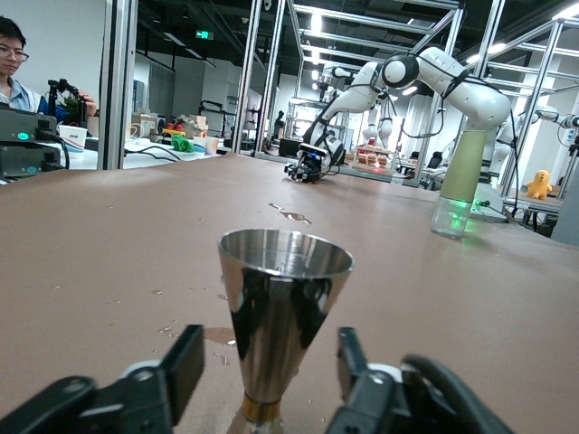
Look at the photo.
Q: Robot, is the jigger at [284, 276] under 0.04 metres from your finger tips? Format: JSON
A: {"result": false}
